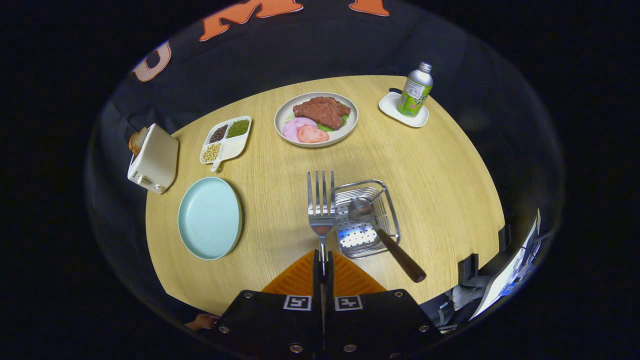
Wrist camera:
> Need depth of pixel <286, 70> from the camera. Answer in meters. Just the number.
0.447
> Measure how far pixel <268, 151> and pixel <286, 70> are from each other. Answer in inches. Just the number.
16.0
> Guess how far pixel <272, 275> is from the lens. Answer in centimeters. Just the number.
25.5
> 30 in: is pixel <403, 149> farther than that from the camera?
No
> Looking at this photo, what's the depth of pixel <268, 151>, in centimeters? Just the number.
36.1
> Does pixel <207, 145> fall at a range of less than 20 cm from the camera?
No
